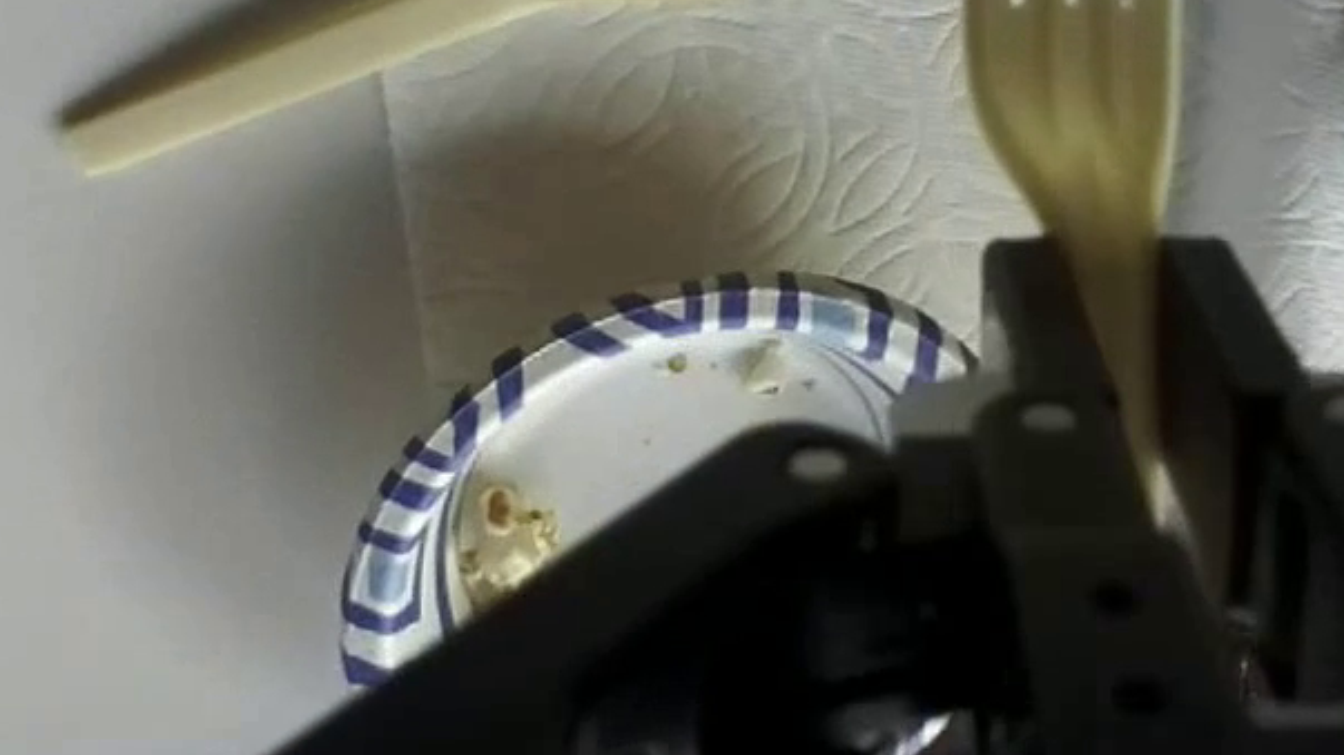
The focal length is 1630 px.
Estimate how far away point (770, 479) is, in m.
0.117
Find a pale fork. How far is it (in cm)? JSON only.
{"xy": [1073, 14], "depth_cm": 17.3}
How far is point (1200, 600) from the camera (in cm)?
9.9
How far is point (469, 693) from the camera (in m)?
0.096
